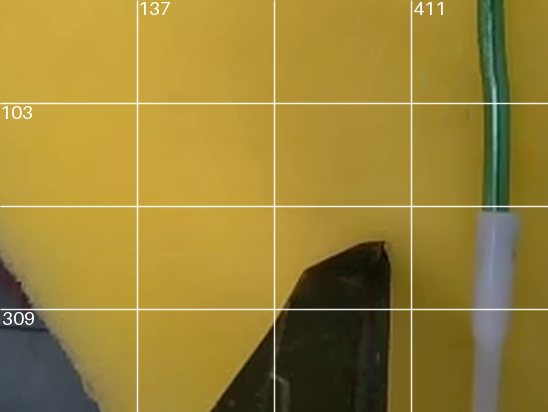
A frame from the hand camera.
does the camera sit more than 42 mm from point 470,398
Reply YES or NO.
YES
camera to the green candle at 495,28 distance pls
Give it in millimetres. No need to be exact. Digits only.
93
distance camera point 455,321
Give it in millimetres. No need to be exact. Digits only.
99
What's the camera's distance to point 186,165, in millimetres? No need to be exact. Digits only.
104
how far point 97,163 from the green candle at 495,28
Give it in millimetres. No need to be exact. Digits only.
51
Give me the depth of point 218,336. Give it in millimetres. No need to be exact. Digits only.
105
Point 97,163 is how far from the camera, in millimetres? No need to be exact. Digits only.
106
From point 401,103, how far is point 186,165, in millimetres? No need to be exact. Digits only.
27
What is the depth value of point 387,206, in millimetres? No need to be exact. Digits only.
99
